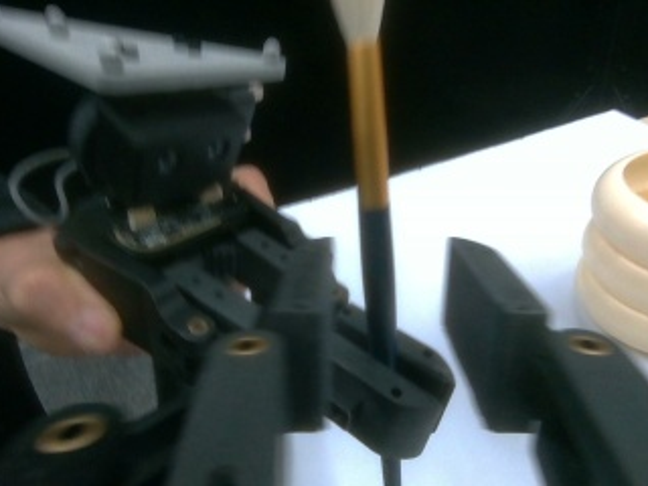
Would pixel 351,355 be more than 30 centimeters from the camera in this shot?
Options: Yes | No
No
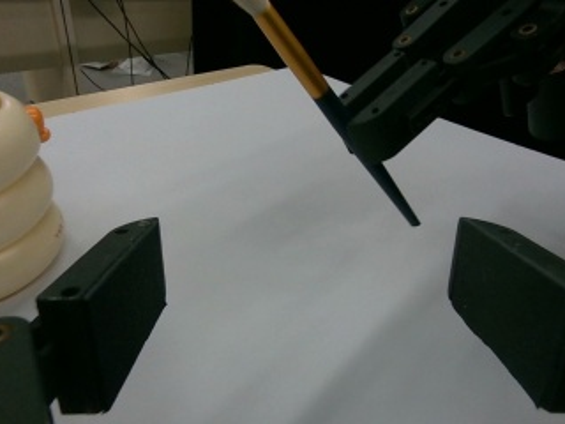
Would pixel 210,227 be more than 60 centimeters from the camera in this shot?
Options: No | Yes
No
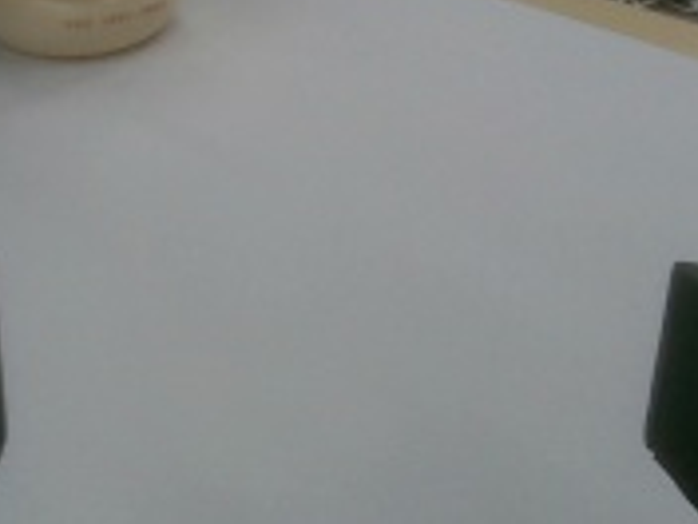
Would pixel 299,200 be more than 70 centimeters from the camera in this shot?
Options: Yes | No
No
